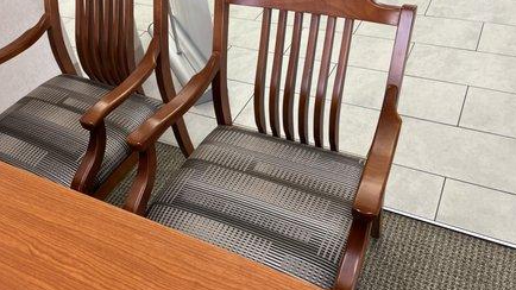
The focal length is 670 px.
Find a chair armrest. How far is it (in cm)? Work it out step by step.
Position in the image: (379, 158)
Edge pixels: (364, 218), (396, 87)
Apparent span = √((396 − 364)² + (218 − 87)²) = 135 px
Actual span ≈ 30.0 cm
Depth = focal length × actual span ÷ apparent span = 670 × 30.0 ÷ 135 = 148.9 cm
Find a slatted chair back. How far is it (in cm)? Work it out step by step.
Position in the image: (320, 19)
Edge pixels: (218, 114), (408, 5)
Apparent span = √((408 − 218)² + (114 − 5)²) = 219 px
Actual span ≈ 58.6 cm
Depth = focal length × actual span ÷ apparent span = 670 × 58.6 ÷ 219 = 179.3 cm
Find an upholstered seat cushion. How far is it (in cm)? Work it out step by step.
Position in the image: (264, 202)
Edge pixels: (171, 181), (350, 221)
Apparent span = √((350 − 171)² + (221 − 181)²) = 183 px
Actual span ≈ 46.7 cm
Depth = focal length × actual span ÷ apparent span = 670 × 46.7 ÷ 183 = 171.0 cm
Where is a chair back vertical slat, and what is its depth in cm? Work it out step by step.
Position in the image: (339, 84)
Edge pixels: (331, 149), (348, 18)
Apparent span = √((348 − 331)² + (149 − 18)²) = 132 px
Actual span ≈ 34.7 cm
Depth = focal length × actual span ÷ apparent span = 670 × 34.7 ÷ 132 = 176.1 cm
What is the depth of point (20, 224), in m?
1.410
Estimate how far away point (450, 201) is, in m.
2.238
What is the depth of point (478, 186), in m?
2.278
